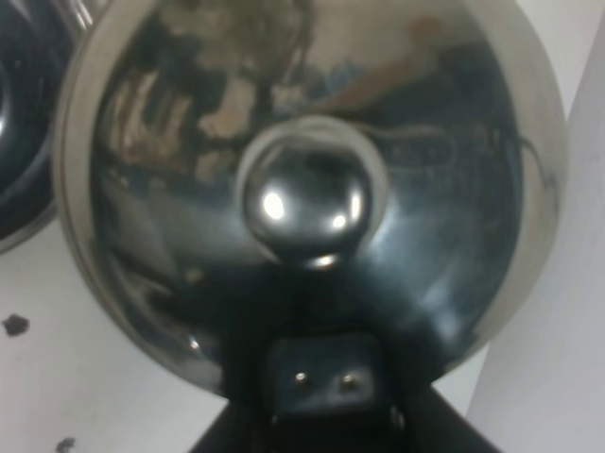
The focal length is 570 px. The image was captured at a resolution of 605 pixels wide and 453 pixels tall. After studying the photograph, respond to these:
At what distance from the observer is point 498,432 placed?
1.756ft

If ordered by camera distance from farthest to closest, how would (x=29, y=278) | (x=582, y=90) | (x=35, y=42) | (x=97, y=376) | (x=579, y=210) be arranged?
(x=579, y=210) → (x=582, y=90) → (x=97, y=376) → (x=29, y=278) → (x=35, y=42)

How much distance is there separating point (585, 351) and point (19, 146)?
0.458m

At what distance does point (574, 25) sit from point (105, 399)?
1.060ft

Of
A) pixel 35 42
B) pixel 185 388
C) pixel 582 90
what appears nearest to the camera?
pixel 35 42

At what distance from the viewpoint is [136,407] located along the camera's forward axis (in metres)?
0.242

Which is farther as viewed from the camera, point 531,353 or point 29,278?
point 531,353

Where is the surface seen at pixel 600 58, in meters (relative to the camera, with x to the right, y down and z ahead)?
(0.200, -0.115, 0.382)

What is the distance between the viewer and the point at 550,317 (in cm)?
49.2

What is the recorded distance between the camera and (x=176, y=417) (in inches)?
10.40

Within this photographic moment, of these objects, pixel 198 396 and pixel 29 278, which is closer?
pixel 29 278

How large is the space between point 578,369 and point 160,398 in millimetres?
370

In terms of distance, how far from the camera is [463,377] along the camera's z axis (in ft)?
1.652

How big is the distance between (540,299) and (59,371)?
41.0 centimetres

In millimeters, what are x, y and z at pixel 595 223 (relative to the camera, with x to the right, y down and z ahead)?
(233, -6, 457)

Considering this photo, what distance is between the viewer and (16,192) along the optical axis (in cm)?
16.1

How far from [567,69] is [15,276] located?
332 millimetres

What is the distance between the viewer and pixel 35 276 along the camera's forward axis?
18.2cm

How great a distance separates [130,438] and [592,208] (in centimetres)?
38.3

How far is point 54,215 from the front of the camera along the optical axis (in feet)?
0.573

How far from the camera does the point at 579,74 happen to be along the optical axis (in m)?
0.372

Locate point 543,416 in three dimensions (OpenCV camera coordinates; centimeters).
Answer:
(21.0, 16.2, 49.8)

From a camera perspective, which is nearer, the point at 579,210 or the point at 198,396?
the point at 198,396
